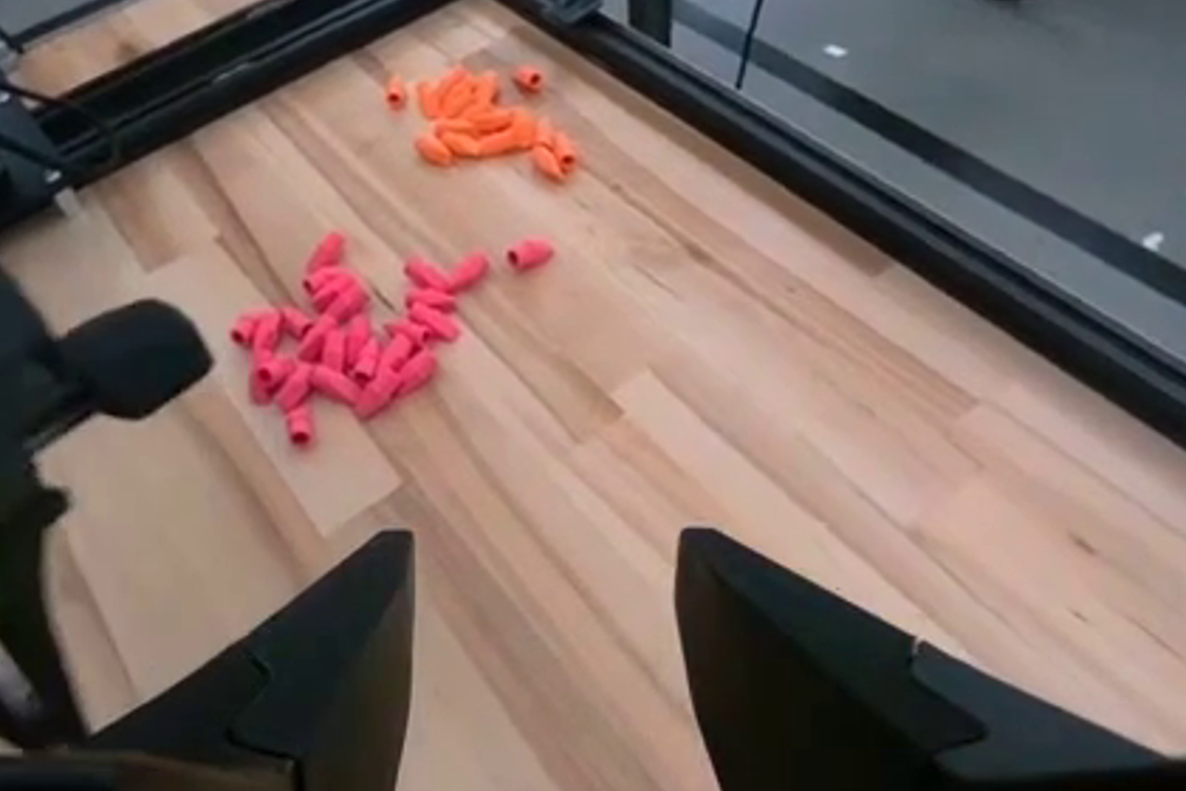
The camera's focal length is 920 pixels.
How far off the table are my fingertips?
around 23.3 cm
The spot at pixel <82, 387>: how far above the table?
around 15.3 cm
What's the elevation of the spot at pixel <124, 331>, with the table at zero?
around 15.3 cm
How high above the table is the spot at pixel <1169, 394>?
around 1.6 cm
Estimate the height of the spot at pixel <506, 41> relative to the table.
around 0.0 cm
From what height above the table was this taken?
around 33.3 cm
